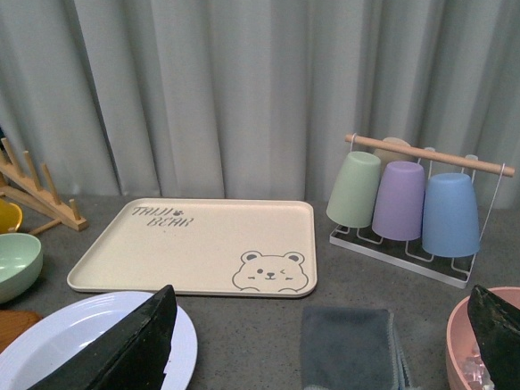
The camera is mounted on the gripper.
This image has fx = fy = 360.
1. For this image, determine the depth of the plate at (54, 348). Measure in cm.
It's 41.1 cm away.
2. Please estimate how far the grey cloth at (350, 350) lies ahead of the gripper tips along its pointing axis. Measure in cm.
21.4 cm forward.
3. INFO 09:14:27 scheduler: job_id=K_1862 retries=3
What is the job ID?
K_1862
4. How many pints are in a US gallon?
8 pints
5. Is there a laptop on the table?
No, there isn't.
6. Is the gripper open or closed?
The gripper is open.
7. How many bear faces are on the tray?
There is one bear face on the tray.
